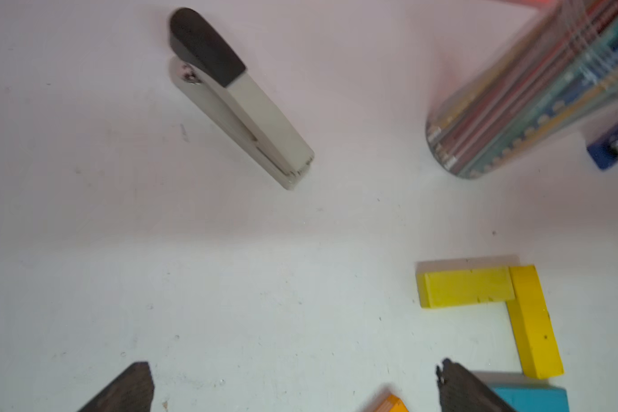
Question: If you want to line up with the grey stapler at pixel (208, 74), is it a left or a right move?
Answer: Left

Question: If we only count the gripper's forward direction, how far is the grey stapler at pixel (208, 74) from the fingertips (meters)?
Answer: Around 0.180 m

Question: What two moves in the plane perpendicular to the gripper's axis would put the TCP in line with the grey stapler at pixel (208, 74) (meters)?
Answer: Left: 0.063 m and up: 0.072 m

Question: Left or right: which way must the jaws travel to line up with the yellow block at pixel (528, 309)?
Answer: Right

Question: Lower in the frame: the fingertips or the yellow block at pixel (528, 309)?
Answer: The fingertips

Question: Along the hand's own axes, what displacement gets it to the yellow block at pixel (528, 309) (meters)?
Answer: Right: 0.210 m, down: 0.107 m and forward: 0.140 m

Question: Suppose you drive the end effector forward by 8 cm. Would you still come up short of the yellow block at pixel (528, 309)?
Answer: Yes

